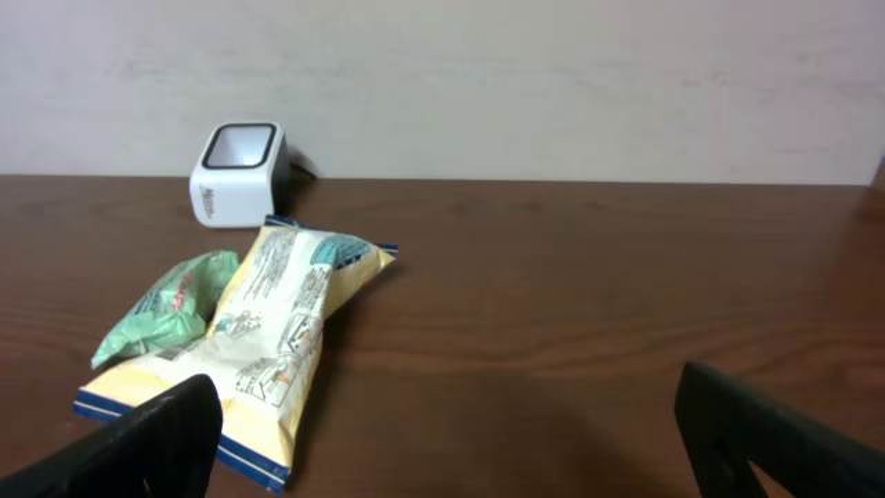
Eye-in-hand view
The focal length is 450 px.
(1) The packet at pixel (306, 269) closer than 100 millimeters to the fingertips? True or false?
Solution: False
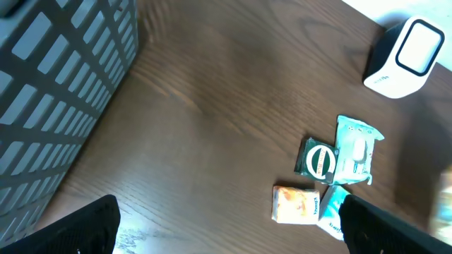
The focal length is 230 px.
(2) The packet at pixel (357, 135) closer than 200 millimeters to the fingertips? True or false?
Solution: False
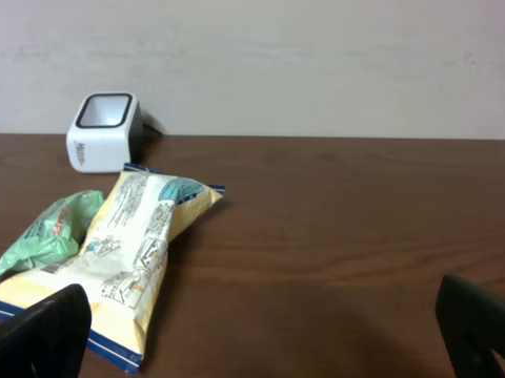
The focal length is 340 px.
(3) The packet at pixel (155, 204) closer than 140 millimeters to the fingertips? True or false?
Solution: False
